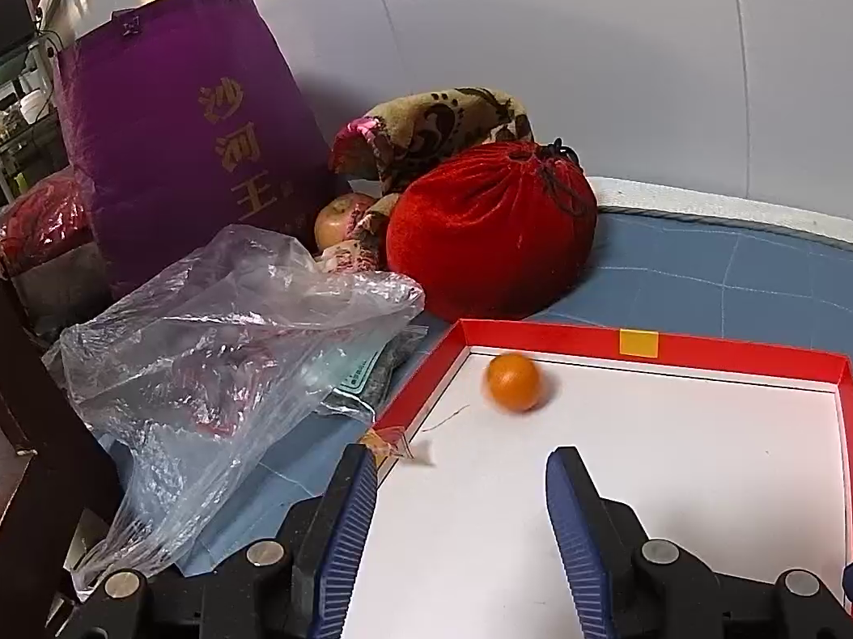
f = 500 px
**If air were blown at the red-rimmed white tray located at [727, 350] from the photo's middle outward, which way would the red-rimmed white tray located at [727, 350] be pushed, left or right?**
Right.

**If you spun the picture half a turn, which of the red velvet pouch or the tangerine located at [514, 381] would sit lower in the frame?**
The red velvet pouch.

